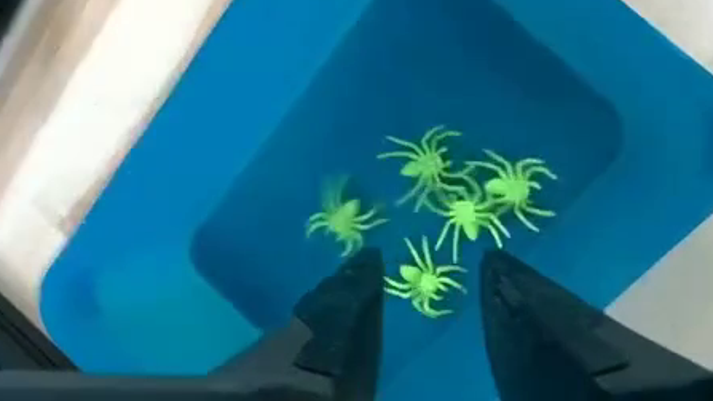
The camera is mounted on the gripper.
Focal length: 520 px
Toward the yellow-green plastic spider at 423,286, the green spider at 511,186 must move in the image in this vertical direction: down.
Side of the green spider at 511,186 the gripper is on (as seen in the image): left
